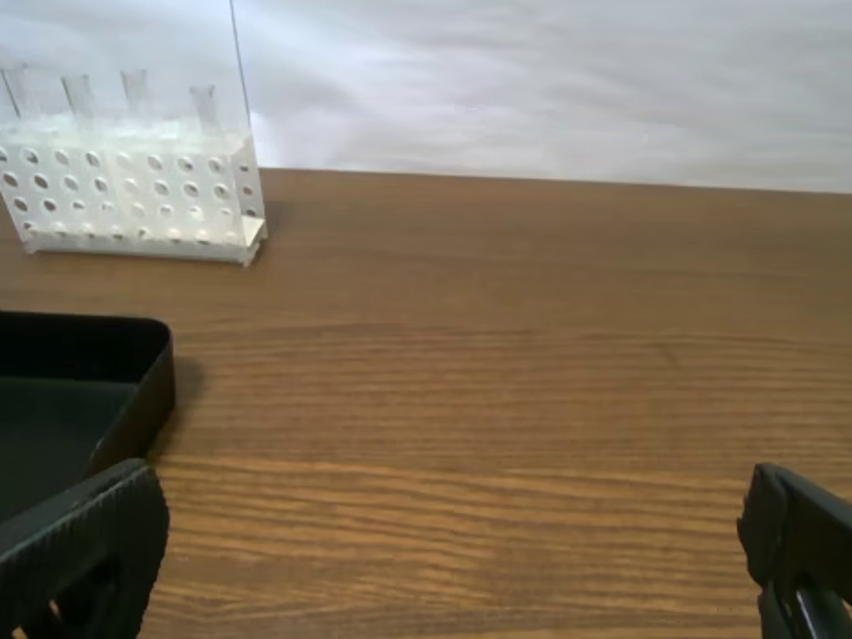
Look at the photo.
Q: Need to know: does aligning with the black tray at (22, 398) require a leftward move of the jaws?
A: Yes
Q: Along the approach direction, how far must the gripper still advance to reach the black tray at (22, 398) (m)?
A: 0.163m or so.
